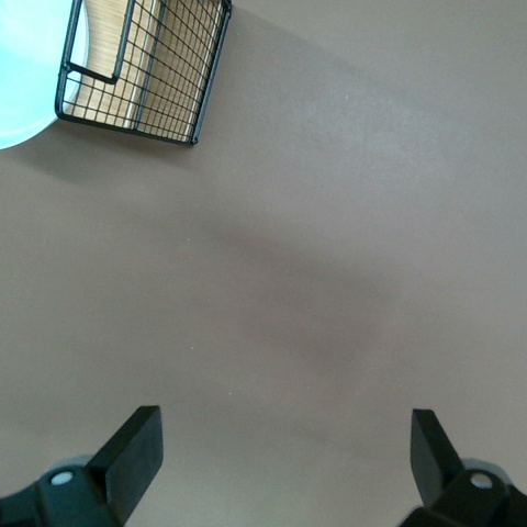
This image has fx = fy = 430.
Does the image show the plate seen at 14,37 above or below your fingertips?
Above
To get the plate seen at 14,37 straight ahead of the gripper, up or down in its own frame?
Up
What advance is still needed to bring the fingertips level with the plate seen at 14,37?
17.9 cm
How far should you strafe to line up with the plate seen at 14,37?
Left 21.5 cm
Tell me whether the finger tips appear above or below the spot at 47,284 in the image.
Below
